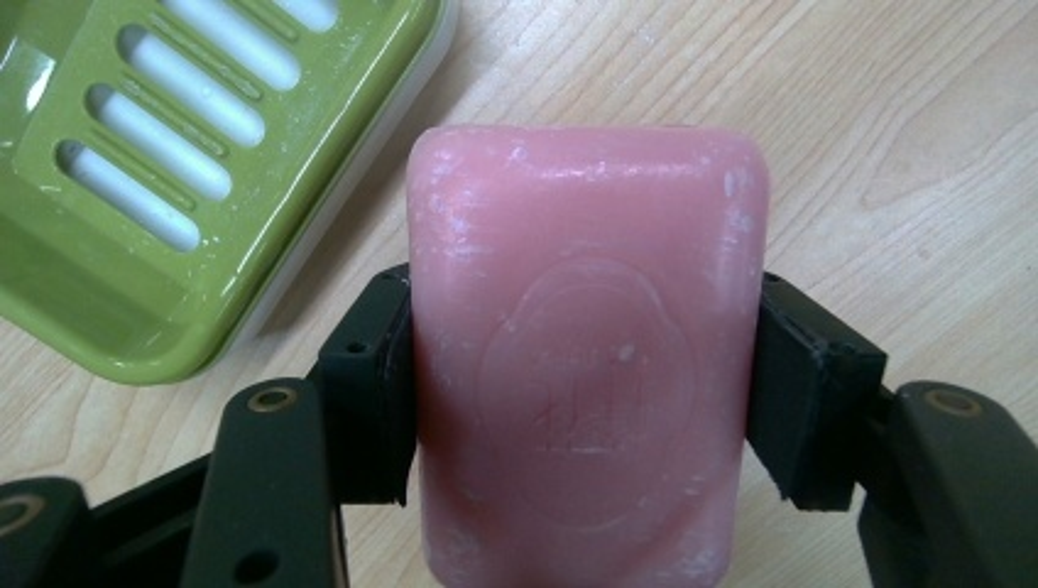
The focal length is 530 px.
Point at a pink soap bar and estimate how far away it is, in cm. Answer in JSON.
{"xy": [588, 226], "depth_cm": 7.1}
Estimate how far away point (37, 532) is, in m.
0.05
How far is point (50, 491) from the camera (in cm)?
5.7
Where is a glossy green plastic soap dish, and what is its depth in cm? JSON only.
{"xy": [199, 113], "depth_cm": 13.9}
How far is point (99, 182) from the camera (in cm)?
14.3
